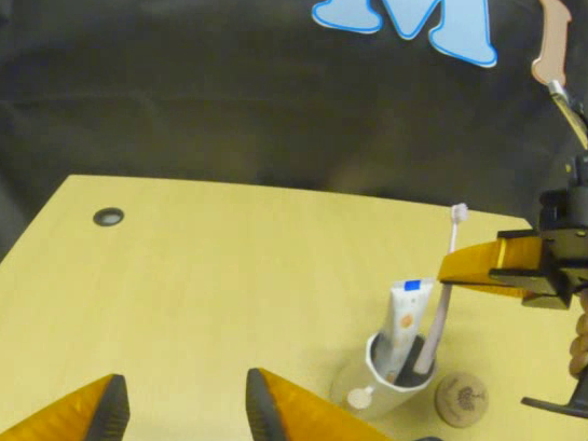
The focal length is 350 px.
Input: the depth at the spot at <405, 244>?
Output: 70.6 cm
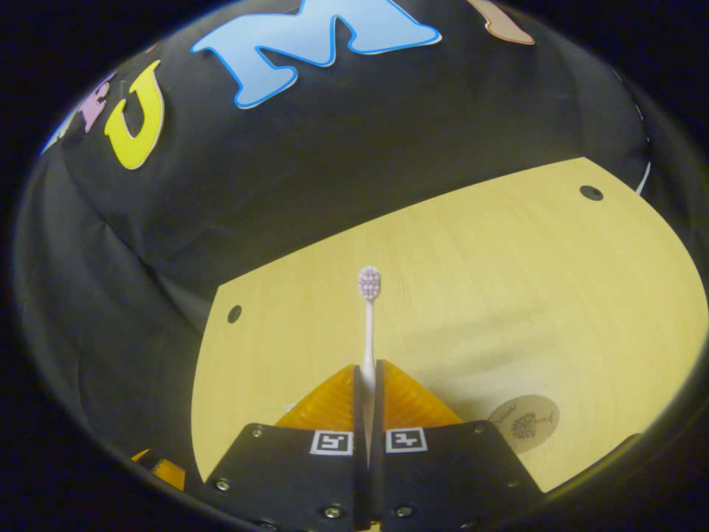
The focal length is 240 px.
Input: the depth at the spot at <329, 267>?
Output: 49.7 cm
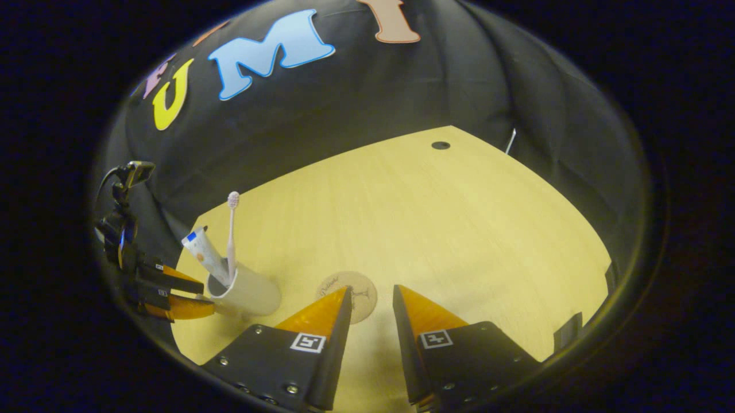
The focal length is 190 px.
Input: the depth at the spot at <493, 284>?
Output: 19.3 cm
